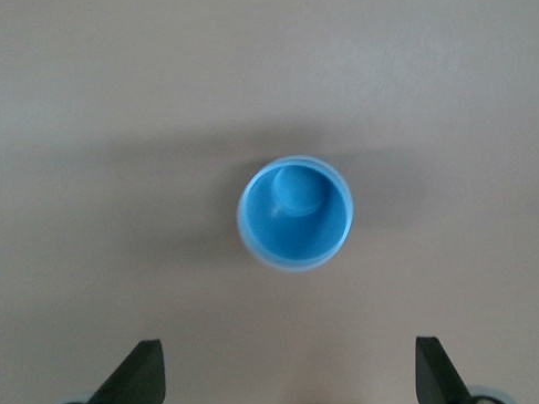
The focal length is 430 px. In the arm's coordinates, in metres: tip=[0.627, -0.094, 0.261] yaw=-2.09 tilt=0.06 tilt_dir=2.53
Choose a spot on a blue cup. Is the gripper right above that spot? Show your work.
Blue cup: pixel (294, 213)
Spot straight below the gripper: (305, 206)
Offset right in the picture: about -0.010 m
Offset up in the picture: about -0.007 m
Picture right, in the arm's axes = (cos(yaw), sin(yaw)) = (cos(-2.09), sin(-2.09)) = (-0.496, -0.868)
Picture up, in the arm's axes = (-sin(yaw), cos(yaw)) = (0.868, -0.496)
Move = offset right * picture right + offset up * picture up = -0.010 * (-0.496, -0.868) + (-0.007) * (0.868, -0.496) = (-0.001, 0.012) m
Target = tip + move = (0.627, -0.094) + (-0.001, 0.012) = (0.626, -0.082) m
Length of the move = sqrt((-0.001)^2 + 0.012^2) = 0.012 m
Lined up (within 0.02 m)? 0.012 < 0.02, so yes
